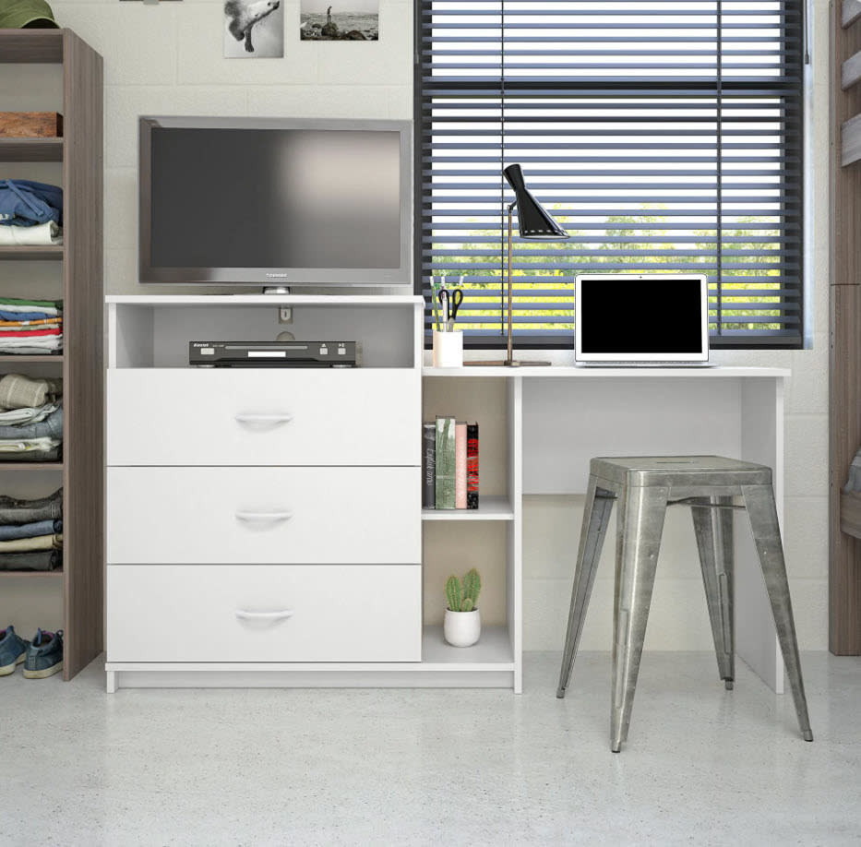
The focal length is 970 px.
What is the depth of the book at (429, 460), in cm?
259.8
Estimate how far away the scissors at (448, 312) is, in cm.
267.0
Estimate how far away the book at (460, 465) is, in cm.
259.8
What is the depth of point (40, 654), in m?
2.633
